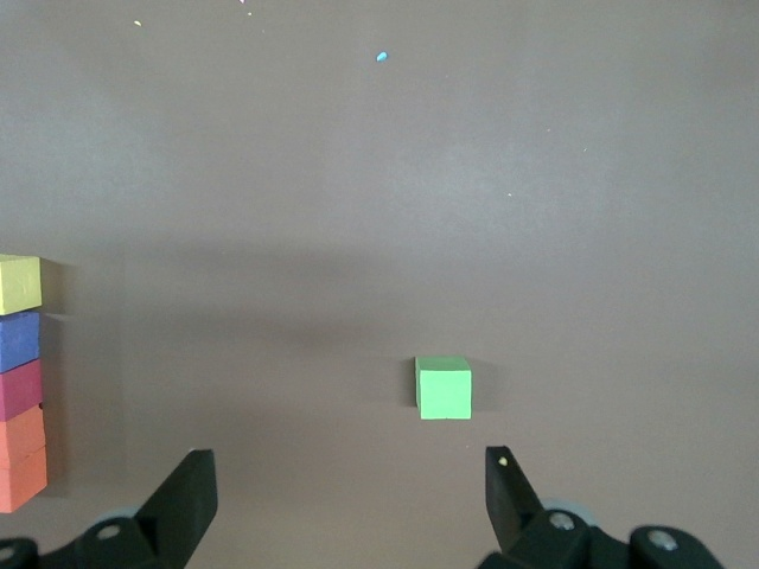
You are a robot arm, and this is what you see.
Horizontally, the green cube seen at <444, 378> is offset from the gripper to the right.
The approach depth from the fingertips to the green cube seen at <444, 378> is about 14.0 inches.
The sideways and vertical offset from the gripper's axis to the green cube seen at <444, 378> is 3.4 inches to the right and 3.5 inches down.
